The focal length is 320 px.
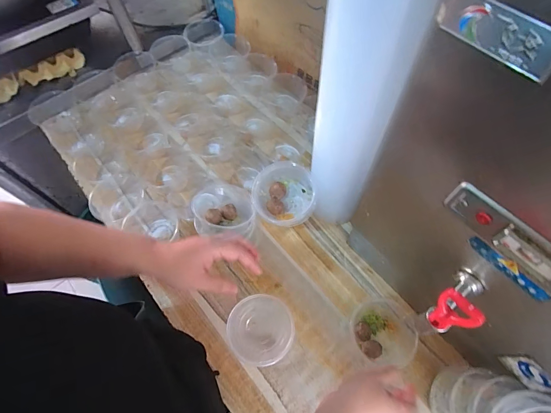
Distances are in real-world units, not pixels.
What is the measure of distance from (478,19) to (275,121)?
60.1 centimetres

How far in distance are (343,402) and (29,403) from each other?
37.6 cm

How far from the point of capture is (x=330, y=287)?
2.056ft

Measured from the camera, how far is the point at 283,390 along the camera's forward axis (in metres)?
0.55

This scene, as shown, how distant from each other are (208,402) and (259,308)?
166 millimetres

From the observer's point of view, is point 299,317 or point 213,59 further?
point 213,59

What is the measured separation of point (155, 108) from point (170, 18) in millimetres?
289

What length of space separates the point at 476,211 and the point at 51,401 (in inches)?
20.80

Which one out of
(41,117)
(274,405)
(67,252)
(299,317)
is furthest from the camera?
(41,117)

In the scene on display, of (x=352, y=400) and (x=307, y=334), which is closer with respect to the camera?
(x=352, y=400)

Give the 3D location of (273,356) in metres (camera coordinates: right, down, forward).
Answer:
(-0.003, 0.240, 0.516)

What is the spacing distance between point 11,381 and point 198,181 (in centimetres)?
45.7

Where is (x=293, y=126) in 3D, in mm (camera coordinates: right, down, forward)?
(44, -191, 776)

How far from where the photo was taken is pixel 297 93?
0.80 meters

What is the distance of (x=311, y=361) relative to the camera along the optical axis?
0.56 meters

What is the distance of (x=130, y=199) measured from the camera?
71.3 cm

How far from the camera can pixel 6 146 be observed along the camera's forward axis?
0.83 m

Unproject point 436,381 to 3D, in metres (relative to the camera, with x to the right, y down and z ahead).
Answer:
(0.261, 0.283, 0.522)

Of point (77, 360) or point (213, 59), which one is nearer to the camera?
point (77, 360)

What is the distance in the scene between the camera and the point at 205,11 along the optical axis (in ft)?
2.92

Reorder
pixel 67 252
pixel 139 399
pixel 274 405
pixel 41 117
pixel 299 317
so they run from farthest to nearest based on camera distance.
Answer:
pixel 41 117
pixel 299 317
pixel 274 405
pixel 139 399
pixel 67 252

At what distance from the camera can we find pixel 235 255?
427mm

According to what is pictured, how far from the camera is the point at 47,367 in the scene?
40.7cm
